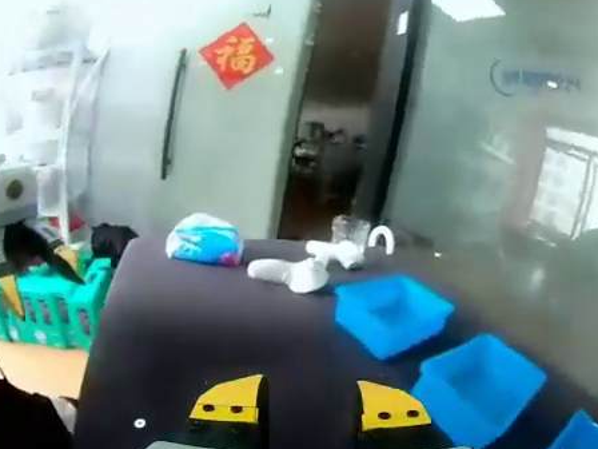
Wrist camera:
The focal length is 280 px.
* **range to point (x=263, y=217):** 180 cm
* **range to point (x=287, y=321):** 38 cm
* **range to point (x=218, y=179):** 166 cm
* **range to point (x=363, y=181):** 90 cm
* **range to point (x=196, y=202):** 167 cm
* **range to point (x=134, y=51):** 126 cm
